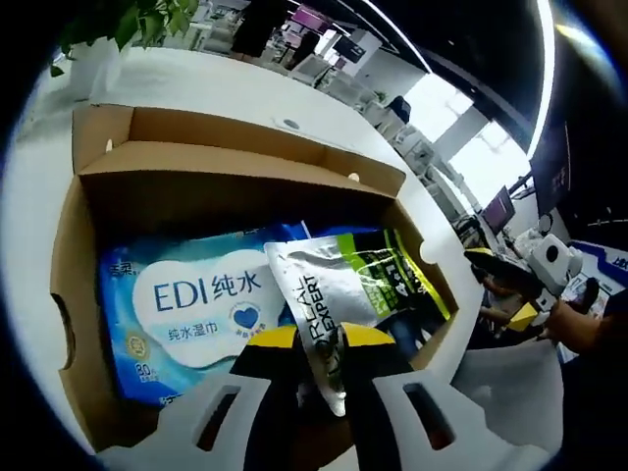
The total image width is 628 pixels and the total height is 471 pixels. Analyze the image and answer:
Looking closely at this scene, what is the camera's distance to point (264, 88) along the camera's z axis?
19.48 inches

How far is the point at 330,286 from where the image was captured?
0.14 m

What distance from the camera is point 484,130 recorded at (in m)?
3.36

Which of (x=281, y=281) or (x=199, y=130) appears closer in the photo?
(x=281, y=281)

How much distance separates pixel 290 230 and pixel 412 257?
0.473 ft

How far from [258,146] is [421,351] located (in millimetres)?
294

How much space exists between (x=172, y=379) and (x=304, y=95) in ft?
2.81

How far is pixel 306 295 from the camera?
0.403ft

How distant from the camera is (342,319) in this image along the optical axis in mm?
126

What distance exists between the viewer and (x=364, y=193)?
0.646 feet

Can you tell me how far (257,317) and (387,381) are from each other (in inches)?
3.68

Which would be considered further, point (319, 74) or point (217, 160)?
point (319, 74)

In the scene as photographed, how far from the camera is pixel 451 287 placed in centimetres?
42.3

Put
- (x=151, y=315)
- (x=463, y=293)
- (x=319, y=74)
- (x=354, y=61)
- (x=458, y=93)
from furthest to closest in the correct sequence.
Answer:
(x=458, y=93)
(x=354, y=61)
(x=319, y=74)
(x=463, y=293)
(x=151, y=315)

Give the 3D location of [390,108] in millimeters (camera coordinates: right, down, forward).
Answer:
(1343, -2447, 3365)

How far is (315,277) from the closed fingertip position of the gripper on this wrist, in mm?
24

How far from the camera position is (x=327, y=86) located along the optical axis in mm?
2556

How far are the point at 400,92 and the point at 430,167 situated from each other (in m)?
4.12

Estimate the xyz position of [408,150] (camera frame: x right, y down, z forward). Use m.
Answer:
(2.128, -2.023, 4.455)

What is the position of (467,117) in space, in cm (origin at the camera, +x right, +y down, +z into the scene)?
(361.5, -287.7, 356.5)

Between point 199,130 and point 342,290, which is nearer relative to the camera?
point 342,290

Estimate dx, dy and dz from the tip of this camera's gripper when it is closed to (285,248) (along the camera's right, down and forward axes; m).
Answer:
(-0.021, -0.041, 0.011)

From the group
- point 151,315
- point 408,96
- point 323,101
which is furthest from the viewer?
point 408,96

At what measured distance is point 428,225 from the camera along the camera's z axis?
0.55 metres

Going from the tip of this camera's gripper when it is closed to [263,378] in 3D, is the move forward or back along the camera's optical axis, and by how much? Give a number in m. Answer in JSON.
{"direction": "back", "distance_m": 0.064}

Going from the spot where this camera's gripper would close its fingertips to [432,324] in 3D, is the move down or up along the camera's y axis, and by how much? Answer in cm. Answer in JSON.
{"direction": "down", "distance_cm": 3.3}

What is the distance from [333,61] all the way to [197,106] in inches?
152.36
